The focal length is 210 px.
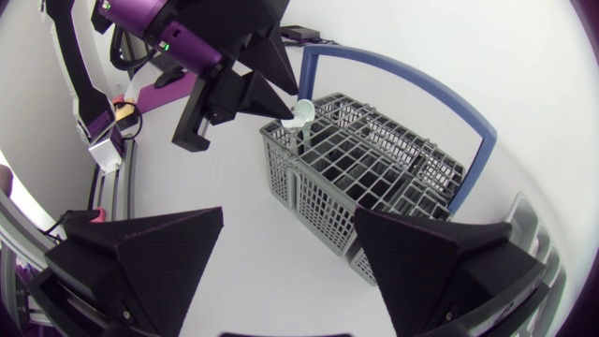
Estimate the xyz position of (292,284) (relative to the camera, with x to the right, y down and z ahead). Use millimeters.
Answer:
(2, 153, 226)

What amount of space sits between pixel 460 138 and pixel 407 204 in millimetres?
437

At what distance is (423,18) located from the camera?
496 millimetres

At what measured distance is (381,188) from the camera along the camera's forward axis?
0.609 feet

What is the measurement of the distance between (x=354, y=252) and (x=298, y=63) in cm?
68.5

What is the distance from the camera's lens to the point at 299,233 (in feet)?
0.909

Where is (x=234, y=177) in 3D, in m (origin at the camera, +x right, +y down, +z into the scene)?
(-0.095, 0.033, 0.349)

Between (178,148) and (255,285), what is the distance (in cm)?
31.7

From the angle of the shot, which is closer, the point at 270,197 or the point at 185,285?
the point at 185,285

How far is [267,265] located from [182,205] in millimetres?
167

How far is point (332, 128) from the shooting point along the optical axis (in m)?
0.248

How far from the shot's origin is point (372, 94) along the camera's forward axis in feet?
1.851

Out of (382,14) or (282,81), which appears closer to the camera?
(282,81)

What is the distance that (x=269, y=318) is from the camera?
194mm

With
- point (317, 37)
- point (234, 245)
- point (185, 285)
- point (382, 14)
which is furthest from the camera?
point (317, 37)

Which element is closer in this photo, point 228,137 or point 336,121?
point 336,121

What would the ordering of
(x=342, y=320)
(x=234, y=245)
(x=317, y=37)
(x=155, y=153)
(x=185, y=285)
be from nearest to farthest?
1. (x=185, y=285)
2. (x=342, y=320)
3. (x=234, y=245)
4. (x=155, y=153)
5. (x=317, y=37)

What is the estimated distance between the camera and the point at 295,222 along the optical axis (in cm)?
29.0

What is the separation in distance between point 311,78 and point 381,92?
1.411 ft

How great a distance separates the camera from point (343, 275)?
0.232 metres

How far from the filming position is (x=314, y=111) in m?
0.243

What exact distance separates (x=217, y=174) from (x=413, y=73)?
1.063 ft

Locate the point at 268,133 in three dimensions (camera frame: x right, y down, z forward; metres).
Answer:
(-0.026, -0.027, 0.237)
